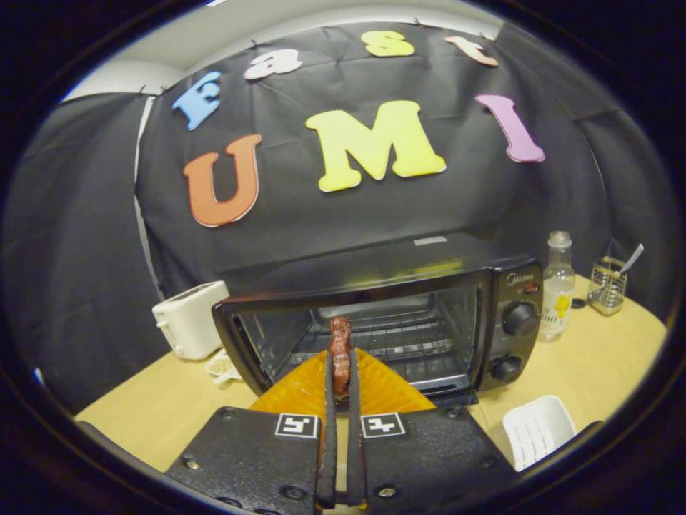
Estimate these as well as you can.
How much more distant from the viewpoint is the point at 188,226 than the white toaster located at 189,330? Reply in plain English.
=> The range offset of the point at 188,226 beyond the white toaster located at 189,330 is 0.217 m.
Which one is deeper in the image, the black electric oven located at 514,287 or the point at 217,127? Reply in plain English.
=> Of the point at 217,127 and the black electric oven located at 514,287, the one farther from the camera is the point at 217,127.
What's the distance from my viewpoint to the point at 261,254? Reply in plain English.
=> Looking through the camera, the point at 261,254 is about 0.617 m away.
